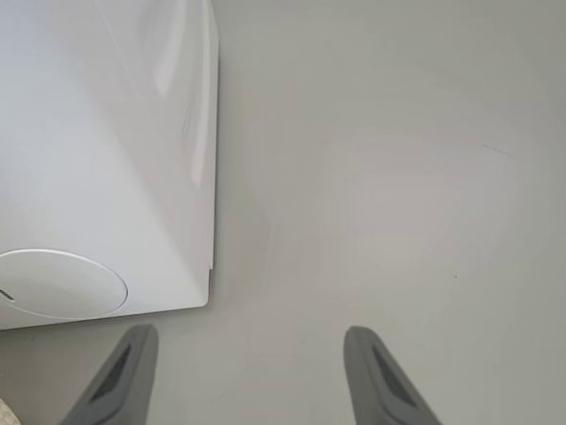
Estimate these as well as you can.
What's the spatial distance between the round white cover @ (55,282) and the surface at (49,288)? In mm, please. I'd say 11 mm.
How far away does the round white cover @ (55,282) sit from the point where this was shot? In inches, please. 13.5 in.
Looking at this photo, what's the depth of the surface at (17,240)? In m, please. Estimated at 0.302 m.
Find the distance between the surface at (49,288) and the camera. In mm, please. It's roughly 348 mm from the lens.
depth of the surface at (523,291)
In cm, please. That's 36.9 cm.
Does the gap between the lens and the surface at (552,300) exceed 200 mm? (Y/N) Y
